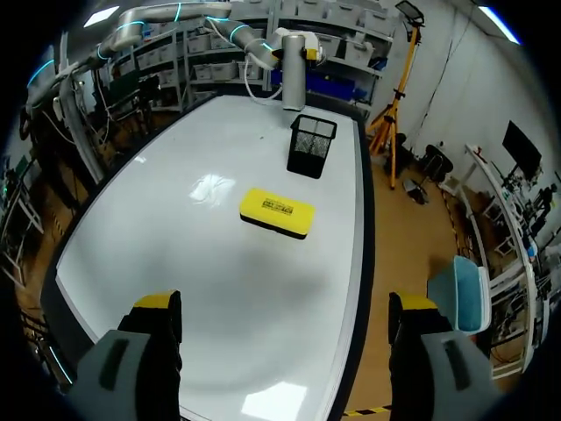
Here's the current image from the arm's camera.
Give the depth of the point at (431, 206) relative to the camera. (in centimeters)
Its depth is about 155.6 cm.

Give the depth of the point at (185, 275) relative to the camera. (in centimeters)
Its depth is about 22.1 cm.

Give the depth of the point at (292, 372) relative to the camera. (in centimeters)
Its depth is about 16.1 cm.

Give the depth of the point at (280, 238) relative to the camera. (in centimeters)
Its depth is about 27.5 cm.

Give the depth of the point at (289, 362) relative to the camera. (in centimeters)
Its depth is about 16.9 cm.

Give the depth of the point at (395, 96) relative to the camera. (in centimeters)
Its depth is about 121.0 cm.

